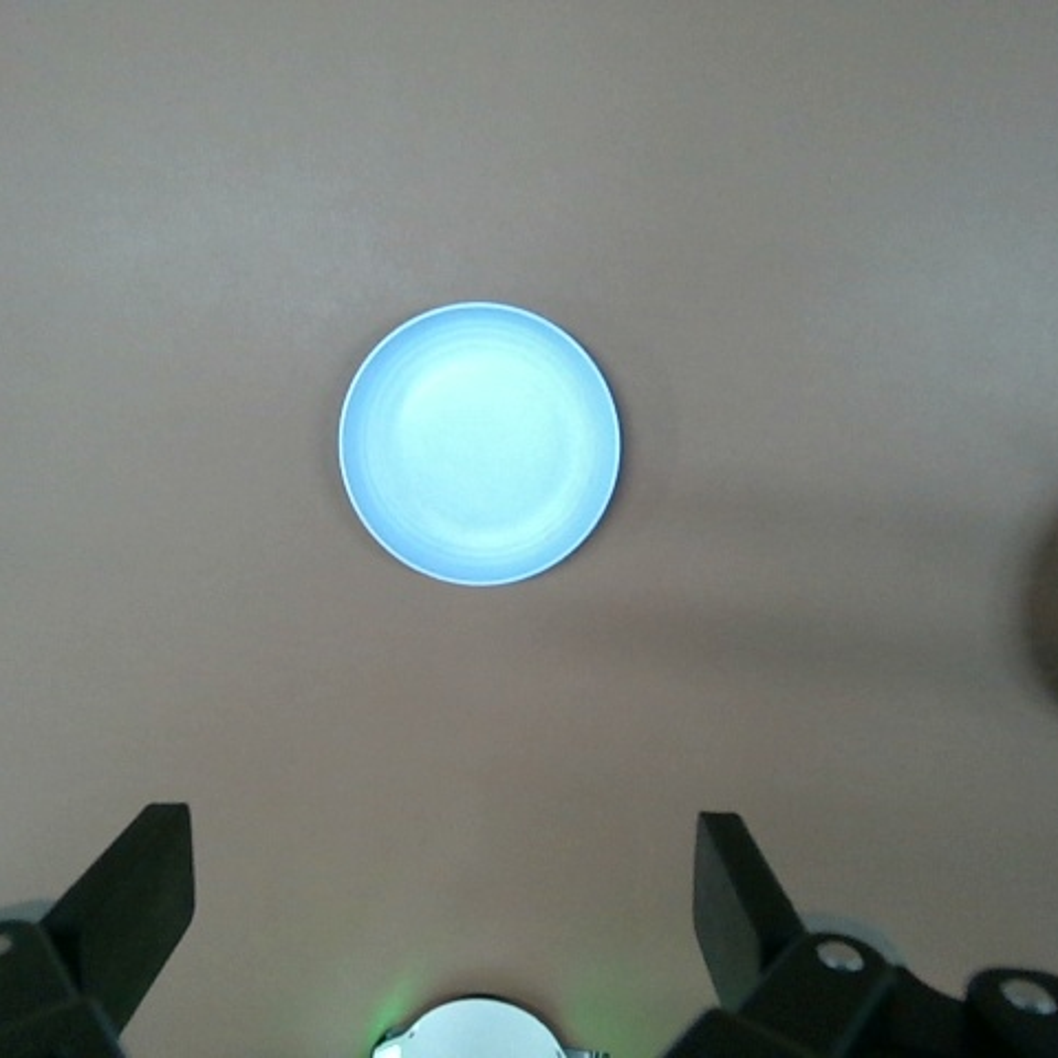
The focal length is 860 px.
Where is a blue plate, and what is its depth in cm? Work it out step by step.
Position in the image: (479, 424)
Opposite edges: (480, 303), (480, 585)
Span in the image = 585 − 303 = 282 px
Actual span ≈ 19.9 cm
Depth = focal length × actual span / span in the image = 860 × 19.9 / 282 = 60.7 cm
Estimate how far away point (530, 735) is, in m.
0.672
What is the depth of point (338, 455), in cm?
63.5
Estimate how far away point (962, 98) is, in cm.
55.9
